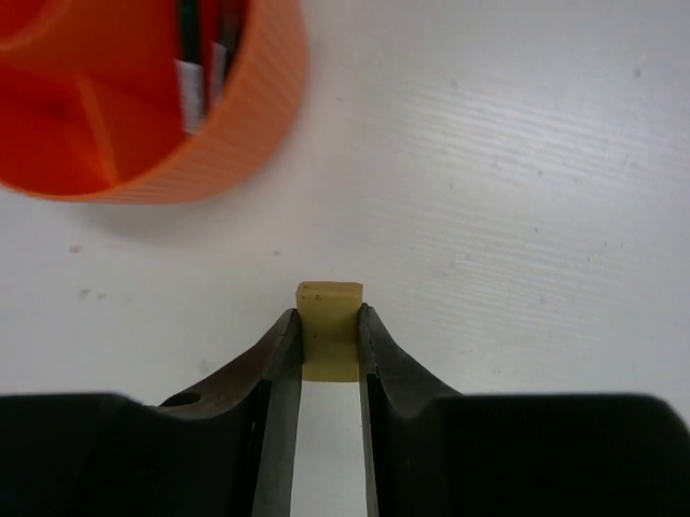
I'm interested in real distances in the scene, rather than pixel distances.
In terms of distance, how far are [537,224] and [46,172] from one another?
231mm

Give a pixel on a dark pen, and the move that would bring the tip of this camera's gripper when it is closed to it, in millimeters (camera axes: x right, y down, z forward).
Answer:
(190, 65), offset (-54, -93, 10)

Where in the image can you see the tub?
(150, 162)

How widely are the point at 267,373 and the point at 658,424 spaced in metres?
0.071

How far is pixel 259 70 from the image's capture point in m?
0.147

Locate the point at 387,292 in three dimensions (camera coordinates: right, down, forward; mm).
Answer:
(22, 17, 231)

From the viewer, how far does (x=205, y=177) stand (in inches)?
6.80

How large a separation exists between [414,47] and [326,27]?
4.8 centimetres

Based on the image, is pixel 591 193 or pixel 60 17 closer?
pixel 60 17

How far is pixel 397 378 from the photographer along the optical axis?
0.084 metres

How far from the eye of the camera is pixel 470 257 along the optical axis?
22.4cm

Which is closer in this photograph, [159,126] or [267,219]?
[159,126]

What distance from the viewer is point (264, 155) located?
0.679ft

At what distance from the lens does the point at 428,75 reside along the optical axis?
0.218 meters

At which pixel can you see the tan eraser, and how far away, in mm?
[330, 297], 134 mm

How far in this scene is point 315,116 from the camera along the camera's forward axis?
22.8cm

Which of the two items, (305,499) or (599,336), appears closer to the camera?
(599,336)

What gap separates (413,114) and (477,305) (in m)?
0.105

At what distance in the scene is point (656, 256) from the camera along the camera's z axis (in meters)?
0.210

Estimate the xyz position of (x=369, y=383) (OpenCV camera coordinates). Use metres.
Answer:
(0.005, 0.026, 0.089)
